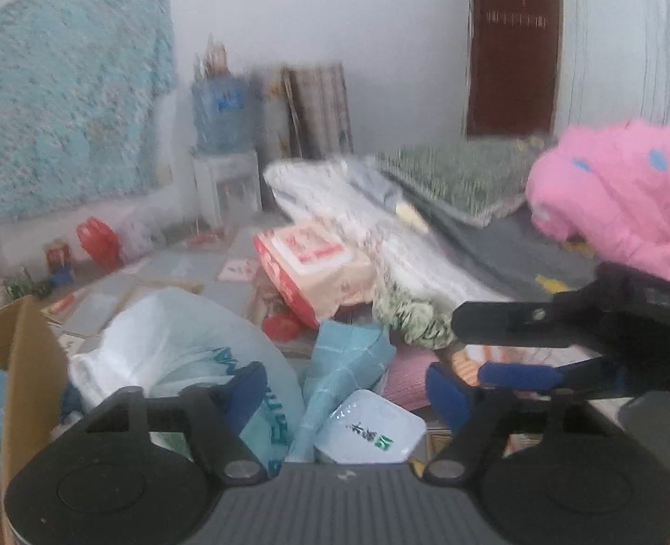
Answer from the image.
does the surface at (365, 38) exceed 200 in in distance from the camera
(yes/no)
No.

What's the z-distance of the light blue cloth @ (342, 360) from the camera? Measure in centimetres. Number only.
27

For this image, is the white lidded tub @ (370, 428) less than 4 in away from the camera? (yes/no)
No.

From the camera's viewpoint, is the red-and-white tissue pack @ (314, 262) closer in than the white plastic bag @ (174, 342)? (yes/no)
No.

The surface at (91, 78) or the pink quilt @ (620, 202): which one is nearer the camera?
pink quilt @ (620, 202)

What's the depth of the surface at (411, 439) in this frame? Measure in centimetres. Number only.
21

